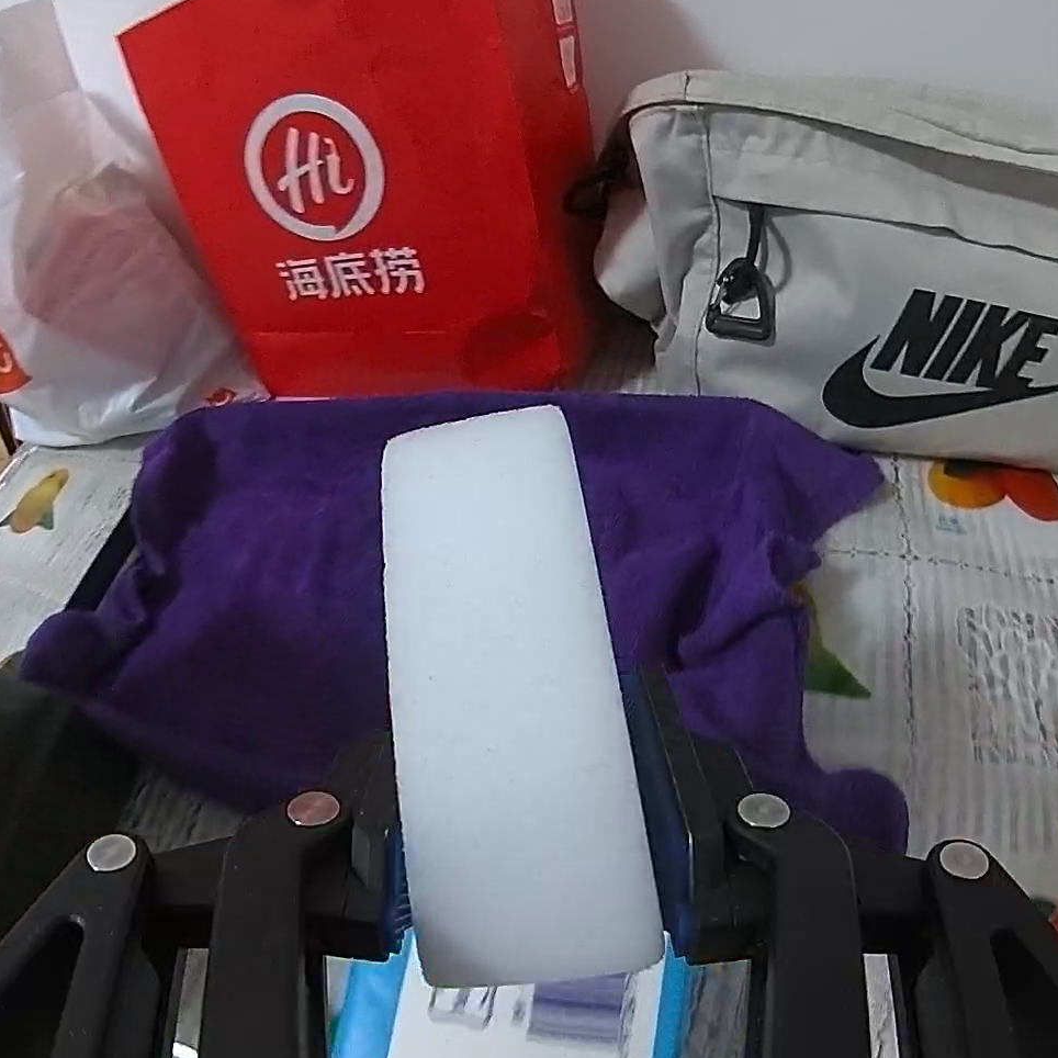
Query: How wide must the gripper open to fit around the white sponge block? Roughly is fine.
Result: around 3 cm
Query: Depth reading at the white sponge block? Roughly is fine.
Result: around 8 cm
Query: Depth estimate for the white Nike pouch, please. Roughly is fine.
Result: around 25 cm
